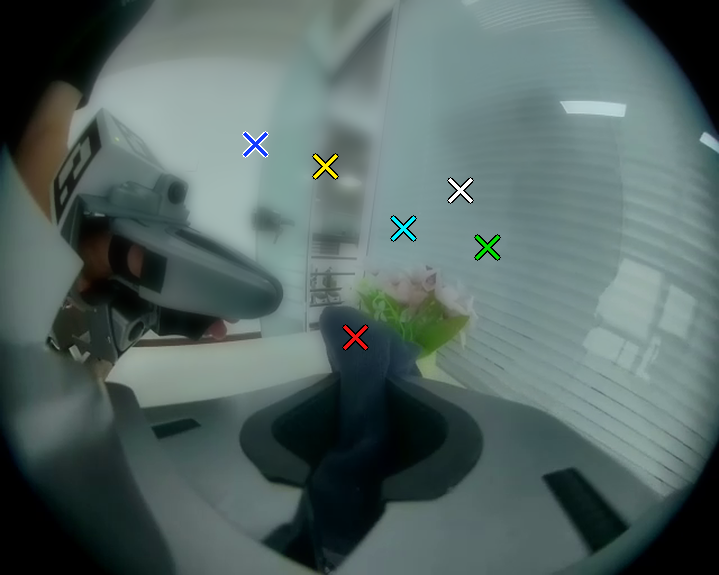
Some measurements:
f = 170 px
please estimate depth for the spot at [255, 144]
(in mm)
903 millimetres.
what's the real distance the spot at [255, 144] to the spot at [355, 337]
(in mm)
1544 millimetres.
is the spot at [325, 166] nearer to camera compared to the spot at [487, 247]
Nope.
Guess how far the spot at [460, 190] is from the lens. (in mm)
274 millimetres.
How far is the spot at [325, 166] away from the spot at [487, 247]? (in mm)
3291 millimetres.
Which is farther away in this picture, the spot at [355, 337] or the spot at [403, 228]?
The spot at [403, 228].
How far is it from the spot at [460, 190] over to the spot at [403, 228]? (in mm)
163 millimetres.
